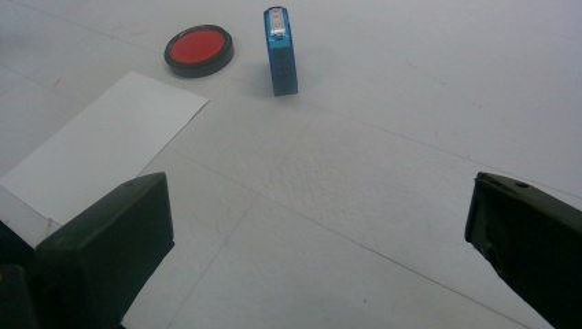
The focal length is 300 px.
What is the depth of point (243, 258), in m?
0.18
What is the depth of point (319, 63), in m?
0.28
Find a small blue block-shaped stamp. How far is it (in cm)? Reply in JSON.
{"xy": [280, 51], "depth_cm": 22.6}
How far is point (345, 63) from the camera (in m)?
0.28
